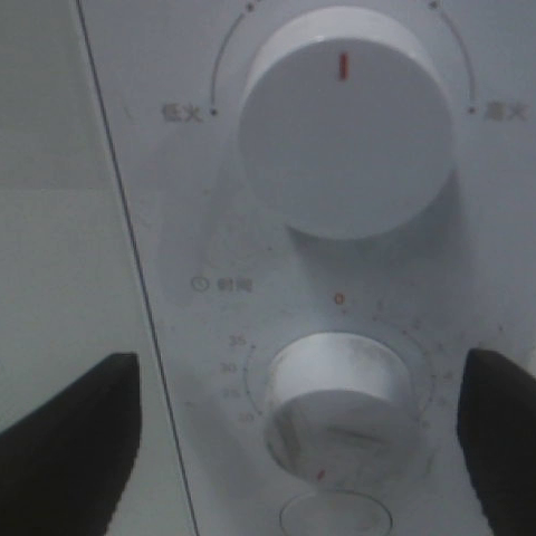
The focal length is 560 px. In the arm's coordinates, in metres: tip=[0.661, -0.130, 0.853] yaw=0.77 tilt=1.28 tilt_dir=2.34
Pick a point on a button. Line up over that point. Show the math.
Button: at (336, 519)
Where the gripper would land: (299, 421)
Error right in the picture ~ 0.014 m
Error up in the picture ~ 0.013 m, after correcting for the viewing angle (in raw pixels, the point is below the landing spot)
Picture right, in the arm's axes = (cos(yaw), sin(yaw)) = (cos(0.77), sin(0.77)) = (0.718, 0.696)
Picture up, in the arm's axes = (-sin(yaw), cos(yaw)) = (-0.696, 0.718)
Move = error right * picture right + error up * picture up = 0.014 * (0.718, 0.696) + 0.013 * (-0.696, 0.718) = (0.001, 0.019) m
New position = tip + move = (0.661, -0.130) + (0.001, 0.019) = (0.662, -0.111) m
Length of the move = sqrt(0.001**2 + 0.019**2) = 0.019 m
Lined up before the move (within 0.02 m)? 0.019 < 0.02, so yes
